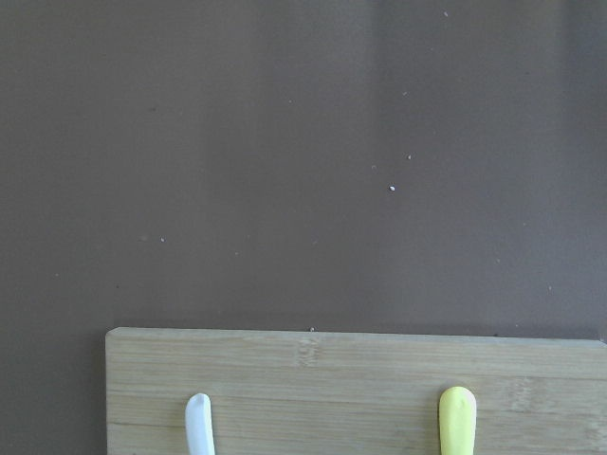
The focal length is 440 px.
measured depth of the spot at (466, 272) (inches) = 11
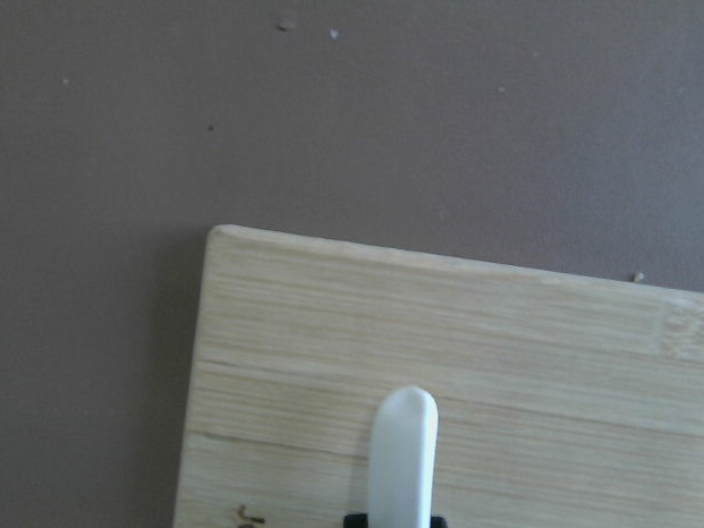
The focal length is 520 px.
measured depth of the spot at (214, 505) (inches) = 6
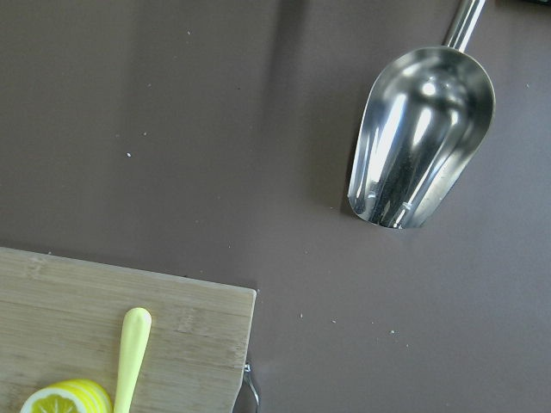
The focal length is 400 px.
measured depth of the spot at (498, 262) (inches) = 14
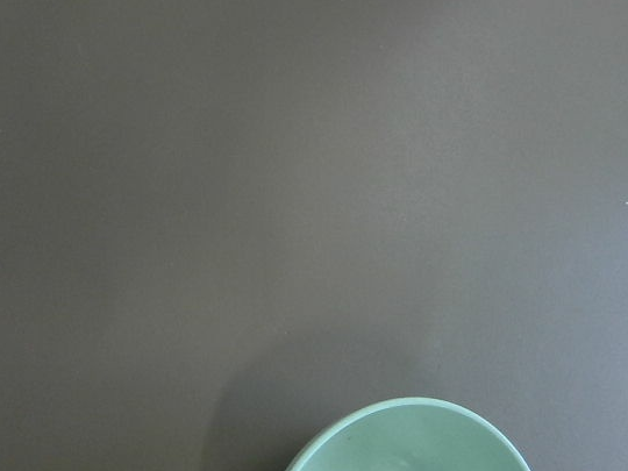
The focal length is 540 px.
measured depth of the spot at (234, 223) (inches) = 11
